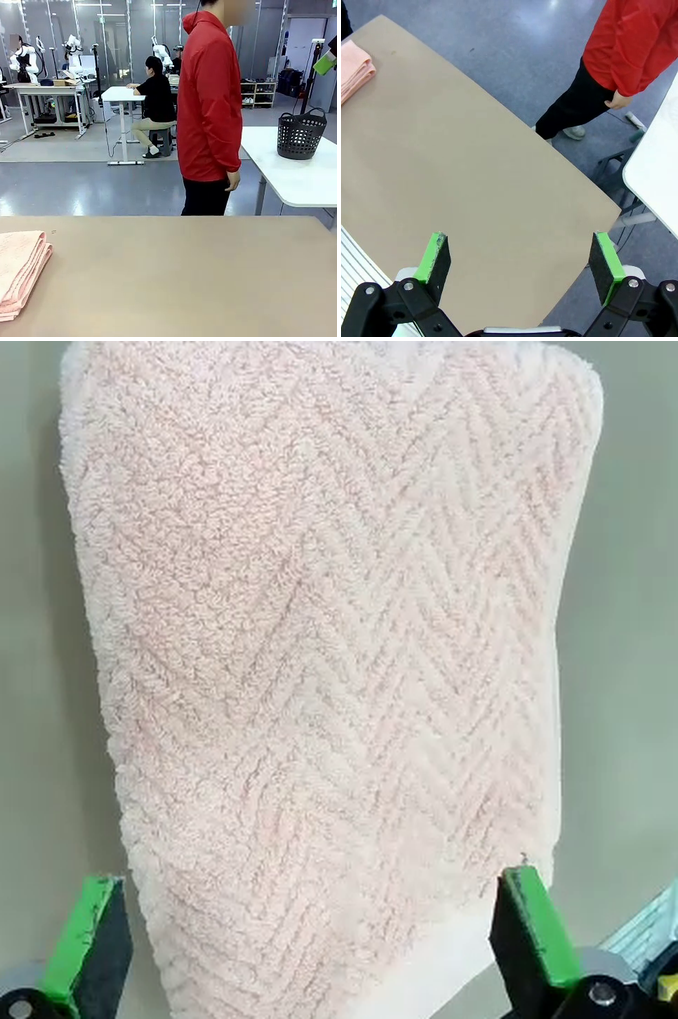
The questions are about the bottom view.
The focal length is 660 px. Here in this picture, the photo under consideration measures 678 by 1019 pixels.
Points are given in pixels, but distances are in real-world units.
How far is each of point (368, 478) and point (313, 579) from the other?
0.032 m

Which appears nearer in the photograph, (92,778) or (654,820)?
(92,778)

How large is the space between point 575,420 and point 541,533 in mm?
42

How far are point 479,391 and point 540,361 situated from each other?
0.029 meters

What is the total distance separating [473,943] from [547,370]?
22.3 cm

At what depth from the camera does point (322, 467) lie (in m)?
0.169

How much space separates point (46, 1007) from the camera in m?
0.092

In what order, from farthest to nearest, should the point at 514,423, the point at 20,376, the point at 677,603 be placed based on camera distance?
the point at 677,603
the point at 514,423
the point at 20,376

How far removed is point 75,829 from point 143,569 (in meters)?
0.109

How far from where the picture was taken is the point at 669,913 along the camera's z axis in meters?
0.920

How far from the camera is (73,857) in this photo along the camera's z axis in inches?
8.52

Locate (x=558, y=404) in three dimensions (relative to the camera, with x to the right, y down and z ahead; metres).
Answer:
(0.074, -0.092, 0.201)

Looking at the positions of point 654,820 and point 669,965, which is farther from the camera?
point 669,965

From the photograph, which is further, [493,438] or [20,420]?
[493,438]

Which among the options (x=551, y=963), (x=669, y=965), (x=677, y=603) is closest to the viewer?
(x=551, y=963)

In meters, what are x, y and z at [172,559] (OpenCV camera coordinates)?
(-0.040, -0.030, 0.157)

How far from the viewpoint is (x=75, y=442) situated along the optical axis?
0.143 metres

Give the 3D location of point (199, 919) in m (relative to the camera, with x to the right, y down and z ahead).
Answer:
(-0.041, 0.070, 0.184)

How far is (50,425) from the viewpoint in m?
0.180

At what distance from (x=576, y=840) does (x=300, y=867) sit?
0.928 ft

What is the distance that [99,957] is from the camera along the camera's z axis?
115 mm

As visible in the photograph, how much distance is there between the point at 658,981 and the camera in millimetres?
966

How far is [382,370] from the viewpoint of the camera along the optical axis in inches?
6.65
